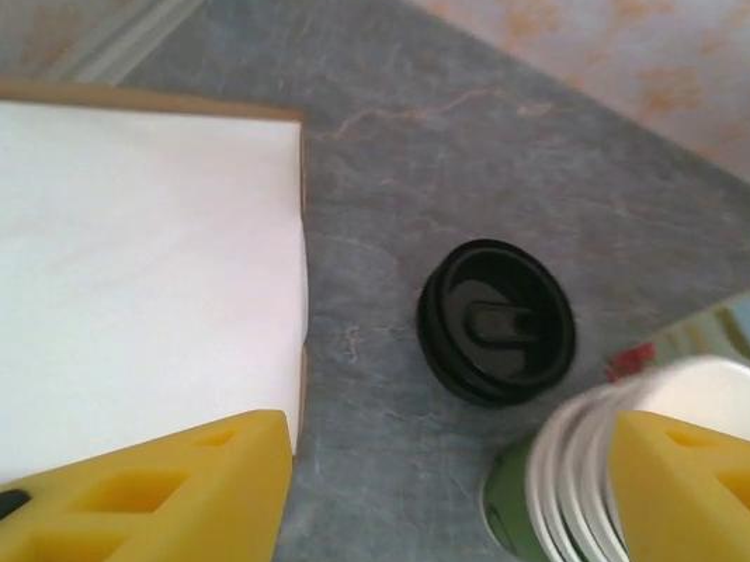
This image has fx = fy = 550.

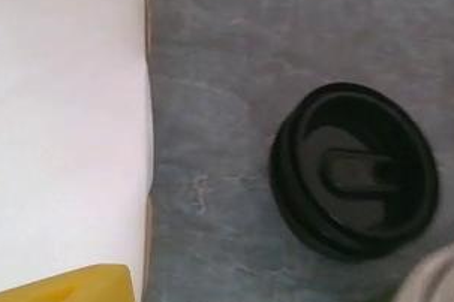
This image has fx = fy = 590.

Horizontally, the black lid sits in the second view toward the right.
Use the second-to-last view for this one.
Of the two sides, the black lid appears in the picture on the right.
